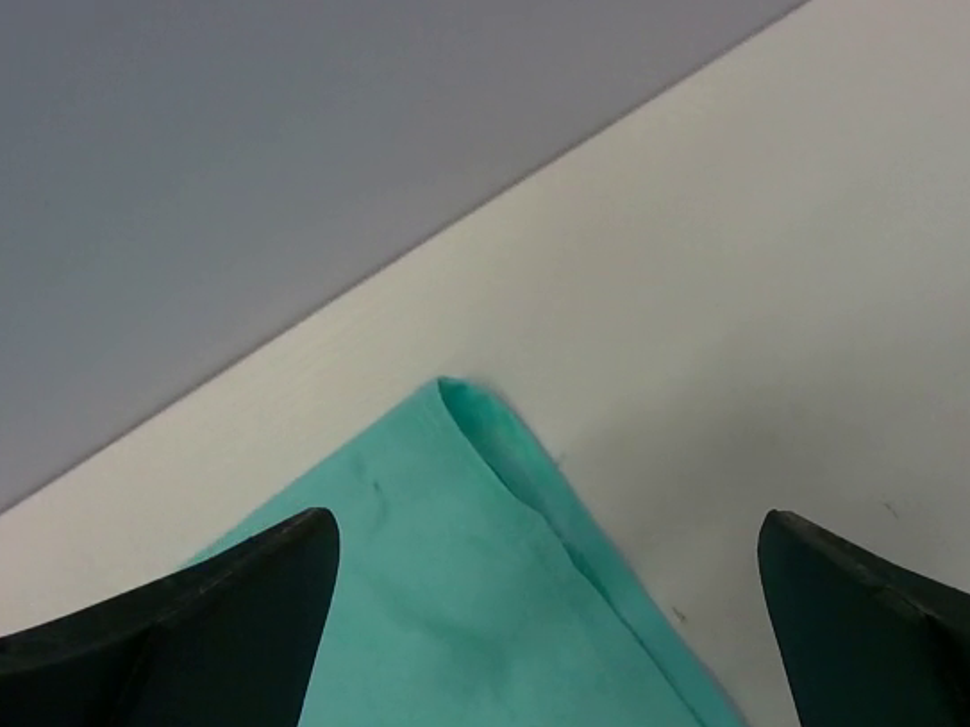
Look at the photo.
**What is the fingertip distance to the mint cloth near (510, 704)? Round it.**
12 cm

